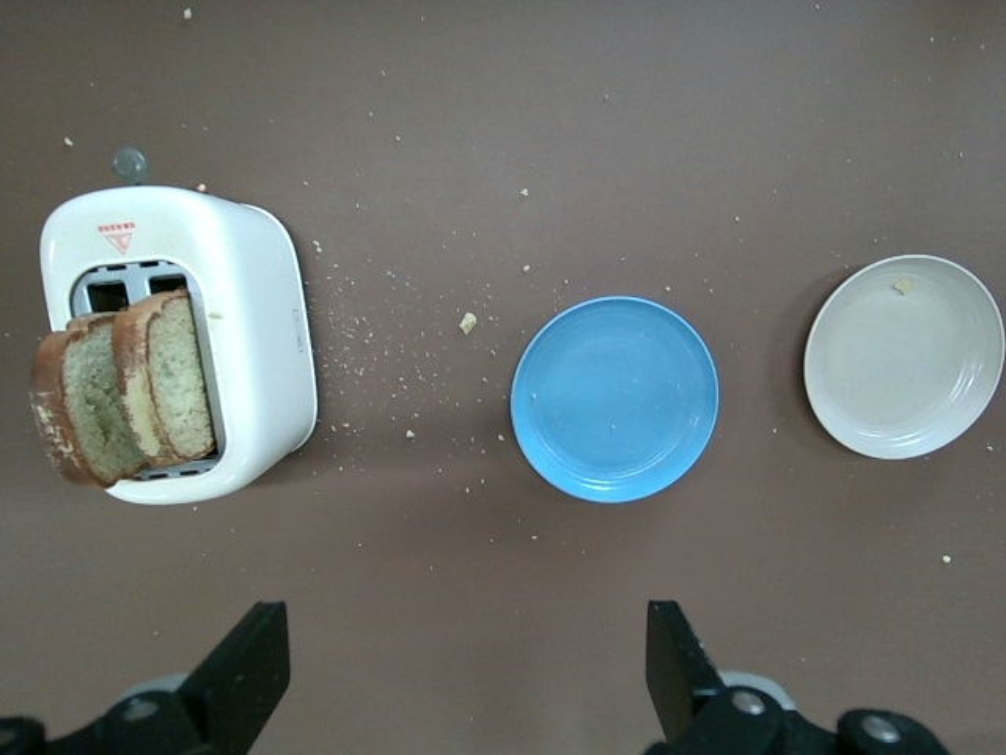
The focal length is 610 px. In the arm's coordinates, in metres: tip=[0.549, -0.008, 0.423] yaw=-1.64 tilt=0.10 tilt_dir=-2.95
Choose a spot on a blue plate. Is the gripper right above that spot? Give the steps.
Blue plate: pixel (616, 389)
Where the gripper would land: (485, 366)
Error right in the image ≈ 0.126 m
Error up in the image ≈ -0.024 m
Image right, in the arm's axes = (cos(yaw), sin(yaw)) = (cos(-1.64), sin(-1.64)) = (-0.069, -0.998)
Image up, in the arm's axes = (-sin(yaw), cos(yaw)) = (0.998, -0.069)
Move = error right * image right + error up * image up = 0.126 * (-0.069, -0.998) + (-0.024) * (0.998, -0.069) = (-0.033, -0.124) m
New position = tip + move = (0.549, -0.008) + (-0.033, -0.124) = (0.516, -0.132) m
Length of the move = sqrt((-0.033)^2 + (-0.124)^2) = 0.128 m
Lined up (within 0.02 m)? 0.128 >= 0.02, so no
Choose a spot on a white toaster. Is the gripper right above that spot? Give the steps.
White toaster: pixel (123, 244)
Where the gripper would land: (485, 366)
Error right in the image ≈ -0.237 m
Error up in the image ≈ 0.113 m
Image right, in the arm's axes = (cos(yaw), sin(yaw)) = (cos(-1.64), sin(-1.64)) = (-0.069, -0.998)
Image up, in the arm's axes = (-sin(yaw), cos(yaw)) = (0.998, -0.069)
Move = error right * image right + error up * image up = -0.237 * (-0.069, -0.998) + 0.113 * (0.998, -0.069) = (0.129, 0.229) m
New position = tip + move = (0.549, -0.008) + (0.129, 0.229) = (0.678, 0.221) m
Length of the move = sqrt(0.129^2 + 0.229^2) = 0.263 m
Lined up (within 0.02 m)? 0.263 >= 0.02, so no
